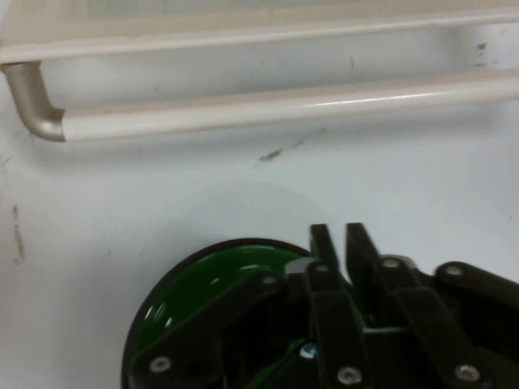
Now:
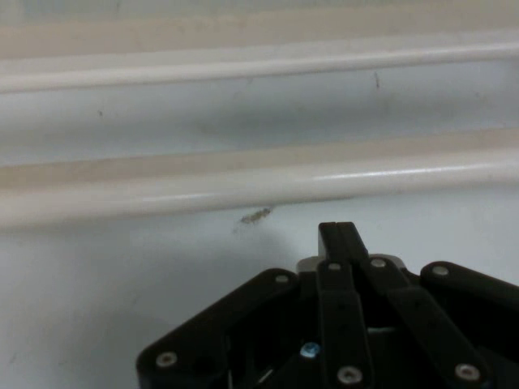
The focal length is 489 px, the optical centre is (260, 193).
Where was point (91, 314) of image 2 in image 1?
[163, 224]
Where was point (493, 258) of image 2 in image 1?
[430, 184]
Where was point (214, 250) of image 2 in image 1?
[243, 182]
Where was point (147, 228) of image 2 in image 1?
[196, 169]
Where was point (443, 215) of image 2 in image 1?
[397, 157]
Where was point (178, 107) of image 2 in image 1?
[213, 88]
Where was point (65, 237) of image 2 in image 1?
[141, 175]
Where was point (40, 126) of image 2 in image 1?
[118, 102]
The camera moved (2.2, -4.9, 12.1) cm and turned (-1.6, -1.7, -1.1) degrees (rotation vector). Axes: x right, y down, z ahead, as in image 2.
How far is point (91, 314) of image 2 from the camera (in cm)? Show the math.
Same point in image 1: (163, 224)
Lens distortion: small
Corrected for the turn = (163, 224) rotated by (1.6, 1.7, 1.1) degrees = (178, 208)
Parallax in y = 208 - 314 = -106 px
Pixels from centre = 208 - 193 = 15 px
Depth = (focal length * move down - pixels from centre * move ahead) / parallax = (489 * (-4.9) - 15 * 12.1) / (-106) = (-2396.1 - 181.5) / (-106) = -2577.6 / (-106) = 24.3 cm
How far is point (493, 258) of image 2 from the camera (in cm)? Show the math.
Same point in image 1: (430, 184)
Lens distortion: small
Corrected for the turn = (430, 184) rotated by (1.6, 1.7, 1.1) degrees = (447, 174)
Parallax in y = 174 - 258 = -84 px
Pixels from centre = 174 - 193 = -19 px
Depth = (focal length * move down - pixels from centre * move ahead) / parallax = (489 * (-4.9) - (-19) * 12.1) / (-84) = (-2396.1 - (-229.9)) / (-84) = -2166.2 / (-84) = 25.8 cm
